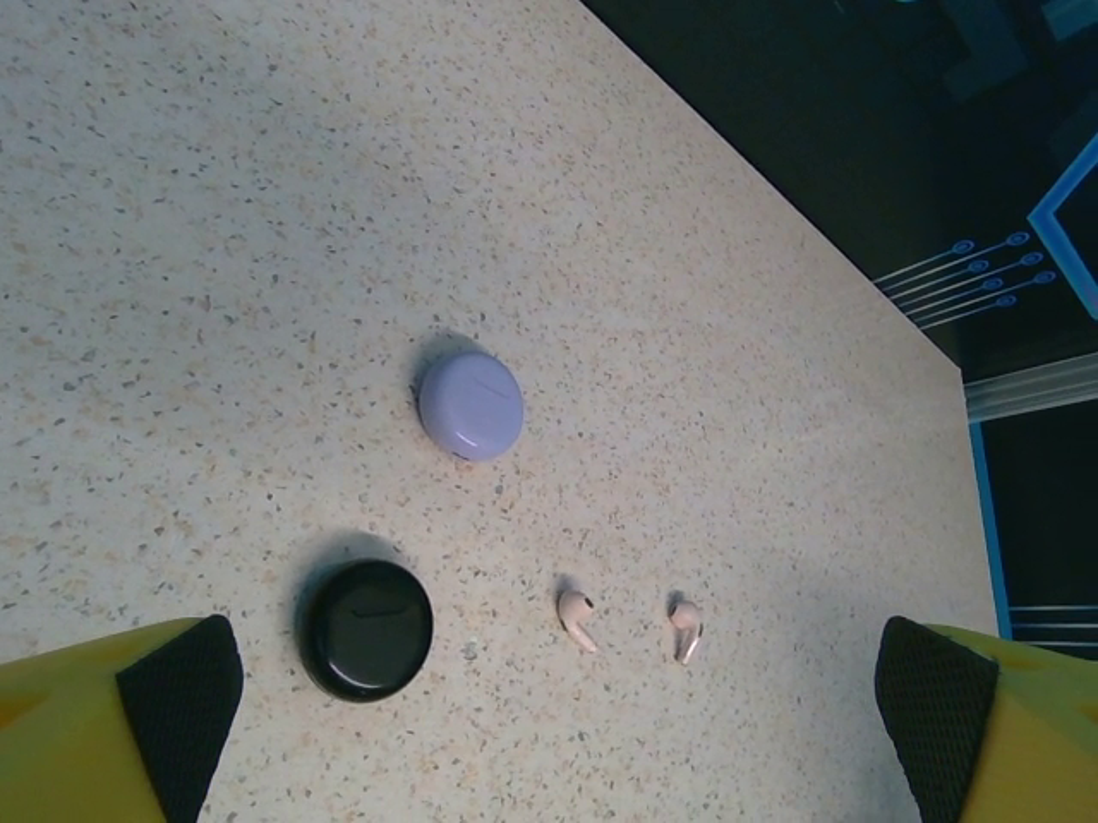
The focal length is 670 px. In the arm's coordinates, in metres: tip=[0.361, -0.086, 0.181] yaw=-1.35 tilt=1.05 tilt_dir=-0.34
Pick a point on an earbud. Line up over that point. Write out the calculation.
Earbud: at (573, 607)
Spot straight below the gripper: (200, 653)
Gap right in the image ≈ 0.153 m
Gap up in the image ≈ 0.022 m
Image right, in the arm's axes = (cos(yaw), sin(yaw)) = (cos(-1.35), sin(-1.35)) = (0.219, -0.976)
Image up, in the arm's axes = (-sin(yaw), cos(yaw)) = (0.976, 0.219)
Move = gap right × image right + gap up × image up = 0.153 × (0.219, -0.976) + 0.022 × (0.976, 0.219) = (0.055, -0.145) m
Goal = tip + move = (0.361, -0.086) + (0.055, -0.145) = (0.416, -0.231) m
Distance to move = √(0.055² + (-0.145)²) = 0.155 m
Lined up to begin with (within 0.02 m)? 0.155 ≥ 0.02, so no
